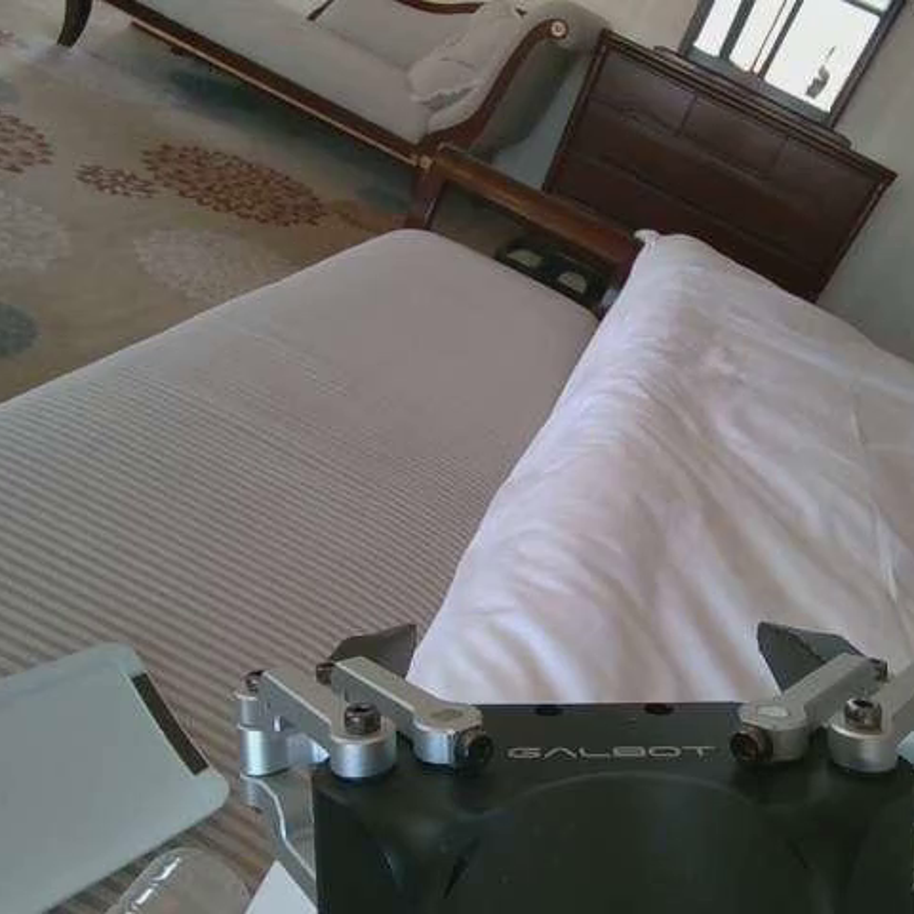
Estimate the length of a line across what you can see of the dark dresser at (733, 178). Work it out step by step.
Real span ≈ 113.4 cm
Endpoints: (576, 107), (856, 233)
Apparent span = √((856 - 576)² + (233 - 107)²) = 307 px
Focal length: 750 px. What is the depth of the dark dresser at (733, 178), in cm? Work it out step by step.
Depth = focal length × real span / apparent span = 750 × 113.4 / 307 = 277.0 cm
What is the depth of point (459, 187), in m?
1.525
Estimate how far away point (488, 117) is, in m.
2.626
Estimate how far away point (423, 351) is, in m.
1.059
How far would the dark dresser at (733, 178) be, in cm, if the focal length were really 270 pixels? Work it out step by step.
Depth = focal length × real span / apparent span = 270 × 113.4 / 307 = 99.7 cm
